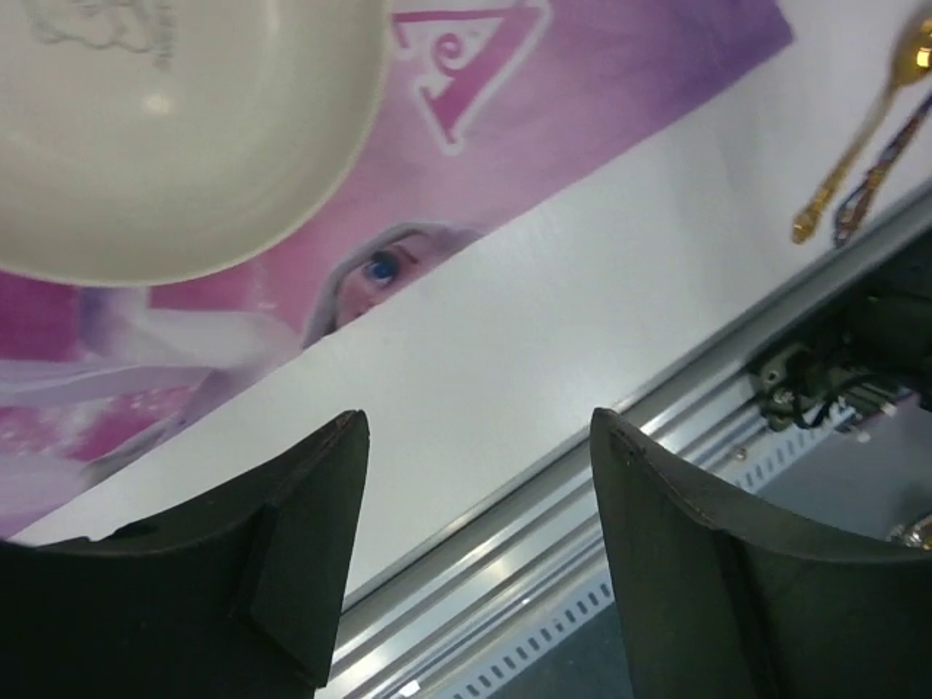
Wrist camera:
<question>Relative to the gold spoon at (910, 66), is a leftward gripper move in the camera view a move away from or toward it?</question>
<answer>Away from.</answer>
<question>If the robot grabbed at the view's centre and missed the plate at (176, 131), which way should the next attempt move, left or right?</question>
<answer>Left.</answer>
